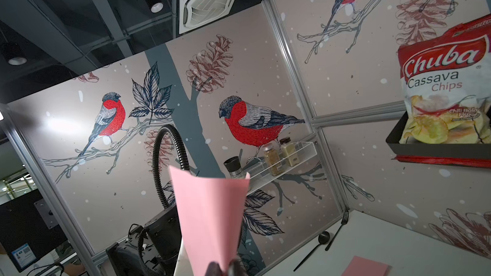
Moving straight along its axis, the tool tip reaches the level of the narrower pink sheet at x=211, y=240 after 8mm.
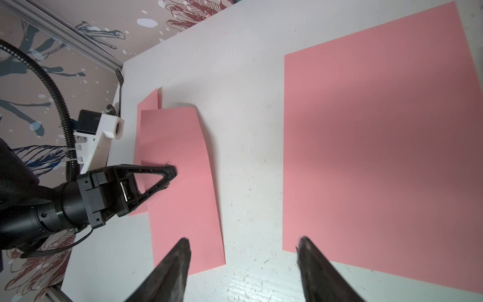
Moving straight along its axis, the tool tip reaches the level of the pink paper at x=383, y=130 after 136mm.
